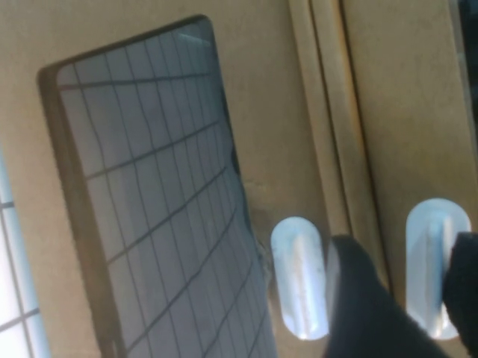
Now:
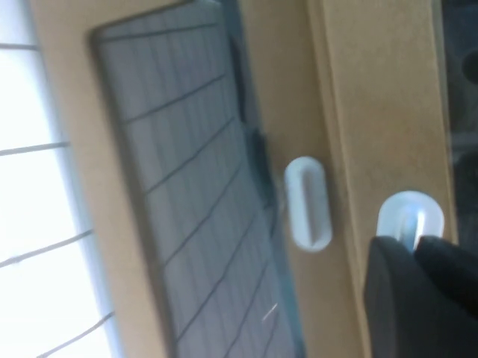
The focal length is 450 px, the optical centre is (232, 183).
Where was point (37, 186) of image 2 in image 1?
out of view
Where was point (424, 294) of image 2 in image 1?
on the gripper
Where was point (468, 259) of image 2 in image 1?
on the gripper
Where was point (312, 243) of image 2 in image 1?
[305, 332]
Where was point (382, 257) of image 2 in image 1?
on the gripper
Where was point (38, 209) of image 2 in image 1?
out of view
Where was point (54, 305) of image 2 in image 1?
out of view
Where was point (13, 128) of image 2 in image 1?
out of view
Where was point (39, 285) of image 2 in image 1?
out of view
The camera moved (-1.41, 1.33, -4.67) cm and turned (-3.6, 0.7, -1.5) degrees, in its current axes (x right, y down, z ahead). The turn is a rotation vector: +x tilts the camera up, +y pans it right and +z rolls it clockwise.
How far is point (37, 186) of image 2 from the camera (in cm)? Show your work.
Same point in image 1: out of view, so can't triangulate
Depth by eye ≈ 23.2 cm
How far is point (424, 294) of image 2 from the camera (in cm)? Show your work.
Same point in image 1: it moves with the camera, so can't triangulate
Depth by eye ≈ 8.4 cm
